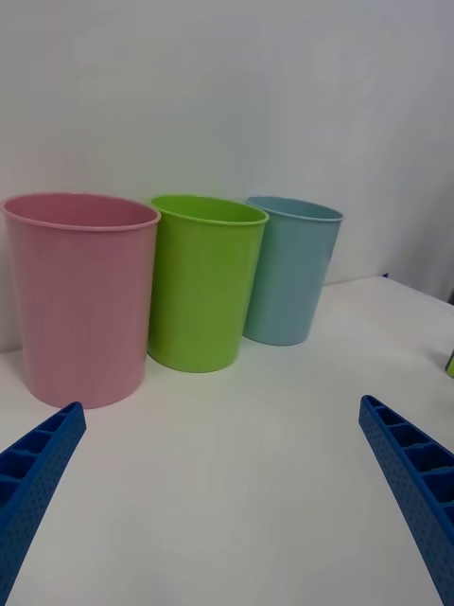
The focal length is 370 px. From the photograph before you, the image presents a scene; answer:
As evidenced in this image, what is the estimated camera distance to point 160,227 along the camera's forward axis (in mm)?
462

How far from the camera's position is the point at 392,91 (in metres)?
0.772

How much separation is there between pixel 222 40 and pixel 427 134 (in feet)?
2.083

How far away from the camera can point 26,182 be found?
45.4 centimetres

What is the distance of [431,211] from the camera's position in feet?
3.548

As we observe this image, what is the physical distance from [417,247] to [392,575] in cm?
101.3

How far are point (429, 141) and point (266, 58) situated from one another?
1.863ft

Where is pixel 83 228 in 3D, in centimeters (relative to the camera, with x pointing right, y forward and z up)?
(-13.2, 34.5, 7.1)

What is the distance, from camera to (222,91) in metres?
0.554

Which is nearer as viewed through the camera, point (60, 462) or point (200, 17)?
point (60, 462)

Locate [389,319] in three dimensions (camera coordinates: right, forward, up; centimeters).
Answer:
(34.9, 79.1, -3.1)

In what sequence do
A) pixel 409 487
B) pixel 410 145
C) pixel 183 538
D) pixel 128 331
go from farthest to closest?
pixel 410 145 → pixel 128 331 → pixel 183 538 → pixel 409 487

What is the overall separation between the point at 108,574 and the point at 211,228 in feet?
1.129

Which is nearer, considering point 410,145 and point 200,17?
point 200,17

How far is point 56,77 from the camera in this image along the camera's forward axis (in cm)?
42.8

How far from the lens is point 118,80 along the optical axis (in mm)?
464

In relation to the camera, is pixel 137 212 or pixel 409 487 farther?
pixel 137 212

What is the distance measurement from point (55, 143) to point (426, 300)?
882mm

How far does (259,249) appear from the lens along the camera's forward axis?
50.9 cm

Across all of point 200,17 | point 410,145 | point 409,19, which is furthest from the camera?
point 410,145

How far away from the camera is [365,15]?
652 millimetres

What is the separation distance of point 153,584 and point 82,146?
0.476m

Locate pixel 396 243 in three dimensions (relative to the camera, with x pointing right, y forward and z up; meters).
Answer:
(0.485, 1.048, 0.173)
